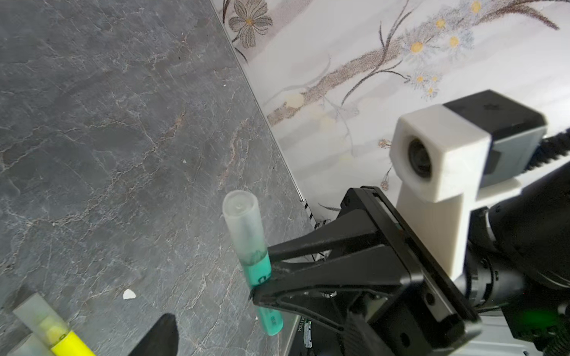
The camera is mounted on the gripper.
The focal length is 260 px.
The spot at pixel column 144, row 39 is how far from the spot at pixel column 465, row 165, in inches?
15.4 inches.

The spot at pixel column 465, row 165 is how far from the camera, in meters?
0.110 meters.

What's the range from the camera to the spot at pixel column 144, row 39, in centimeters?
33.7 centimeters.

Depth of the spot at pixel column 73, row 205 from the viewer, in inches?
8.2 inches.

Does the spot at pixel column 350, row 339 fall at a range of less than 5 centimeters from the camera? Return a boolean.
False

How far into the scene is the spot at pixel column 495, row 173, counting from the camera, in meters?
0.120 meters.

